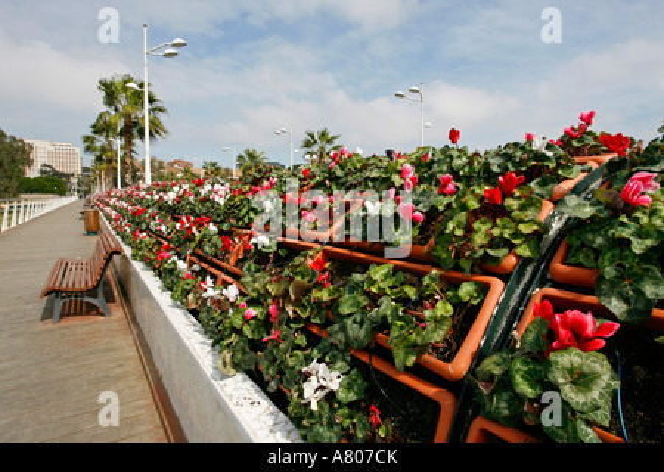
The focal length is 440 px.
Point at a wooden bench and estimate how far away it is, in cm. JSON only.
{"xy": [81, 276], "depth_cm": 429.3}
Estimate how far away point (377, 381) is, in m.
1.30
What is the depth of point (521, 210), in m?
1.25
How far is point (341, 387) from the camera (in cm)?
134.6
